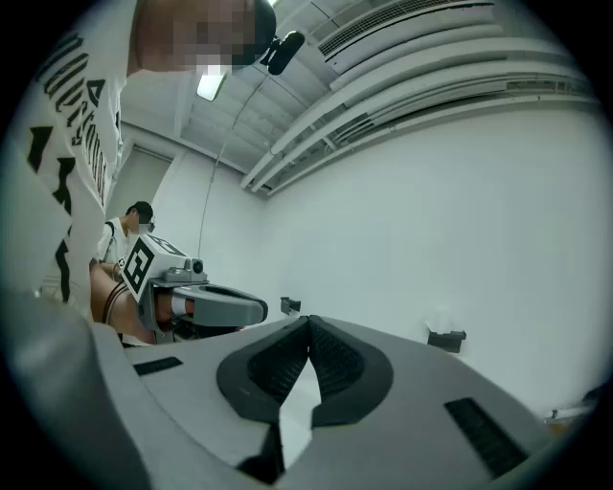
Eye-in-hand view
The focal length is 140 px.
what depth is pixel (272, 149) at
Roughly is fine. Reply in plain English. Pixel (272, 149) lies at roughly 1.4 m from the camera.
In this picture, how far from the camera is pixel (424, 231)? Roughly is fine. Reply in plain English. Pixel (424, 231) sits 0.7 m from the camera.
How far back from the lens is pixel (214, 278)? Roughly is fine. Reply in plain English. Pixel (214, 278) is at a depth of 1.7 m.
What distance is pixel (188, 248) from the camera at? Roughly is fine. Reply in plain English. The distance from the camera to pixel (188, 248) is 1.5 m.
Pixel (286, 285) — depth? Roughly is fine. Reply in plain English. The distance between the lens and pixel (286, 285) is 1.4 m.
Estimate how far from the lens pixel (339, 160) is. Roughly is fine. Reply in plain English. The distance between the lens and pixel (339, 160) is 1.4 m.
Along the viewing direction, how far away is pixel (183, 230)? Roughly is fine. Reply in plain English. Pixel (183, 230) lies at roughly 1.5 m from the camera.
